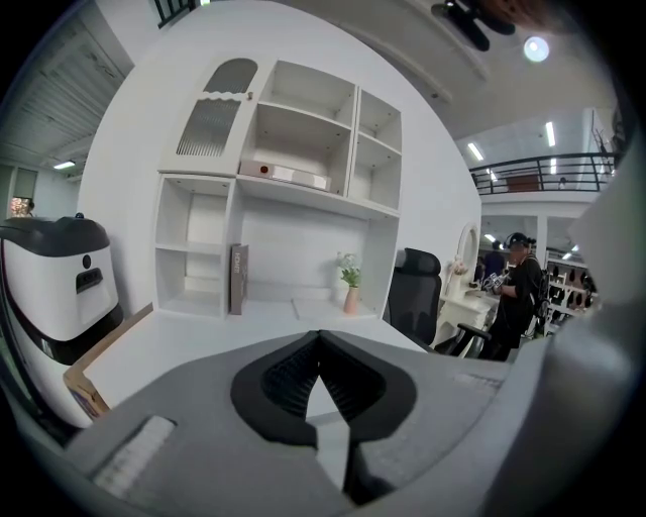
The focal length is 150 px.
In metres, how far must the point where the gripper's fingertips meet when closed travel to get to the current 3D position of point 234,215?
0.565

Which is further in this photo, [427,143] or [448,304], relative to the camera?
[448,304]

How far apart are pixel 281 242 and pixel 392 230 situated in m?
0.563

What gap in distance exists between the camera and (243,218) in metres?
0.682

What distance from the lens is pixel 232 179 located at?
43.2cm

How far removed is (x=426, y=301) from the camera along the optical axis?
97.0 centimetres

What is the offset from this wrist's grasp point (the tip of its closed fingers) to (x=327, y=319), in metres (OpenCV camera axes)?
(0.015, 0.226, 0.533)

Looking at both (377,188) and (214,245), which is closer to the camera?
(214,245)

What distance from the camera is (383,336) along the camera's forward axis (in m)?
0.550

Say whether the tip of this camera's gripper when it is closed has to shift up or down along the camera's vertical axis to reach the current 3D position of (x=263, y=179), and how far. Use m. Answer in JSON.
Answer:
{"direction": "up", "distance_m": 0.315}

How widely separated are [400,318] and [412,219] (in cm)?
70.8

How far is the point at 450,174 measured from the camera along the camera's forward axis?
1.178m

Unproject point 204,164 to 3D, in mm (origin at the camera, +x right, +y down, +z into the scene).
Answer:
(-386, -303, 379)

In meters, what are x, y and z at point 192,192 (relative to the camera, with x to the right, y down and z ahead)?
(-0.610, -0.302, 0.556)

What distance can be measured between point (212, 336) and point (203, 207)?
585mm

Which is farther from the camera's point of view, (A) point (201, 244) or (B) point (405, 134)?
(B) point (405, 134)

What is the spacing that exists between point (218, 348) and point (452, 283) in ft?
6.125

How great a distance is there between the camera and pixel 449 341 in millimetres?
1498

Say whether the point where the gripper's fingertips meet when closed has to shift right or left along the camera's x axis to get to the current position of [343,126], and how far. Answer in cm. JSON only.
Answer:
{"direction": "right", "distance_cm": 8.2}

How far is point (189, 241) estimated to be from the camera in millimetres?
580

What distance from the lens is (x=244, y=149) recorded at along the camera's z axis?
17.65 inches

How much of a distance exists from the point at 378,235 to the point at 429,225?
65.9 cm

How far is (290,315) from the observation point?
2.088 ft

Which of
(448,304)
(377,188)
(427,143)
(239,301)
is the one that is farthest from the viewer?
(448,304)

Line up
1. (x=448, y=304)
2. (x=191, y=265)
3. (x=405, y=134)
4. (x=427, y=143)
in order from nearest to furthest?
(x=191, y=265)
(x=405, y=134)
(x=427, y=143)
(x=448, y=304)

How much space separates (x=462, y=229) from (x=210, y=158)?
218.4 centimetres

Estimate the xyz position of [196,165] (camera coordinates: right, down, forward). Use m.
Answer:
(-0.414, -0.301, 0.370)
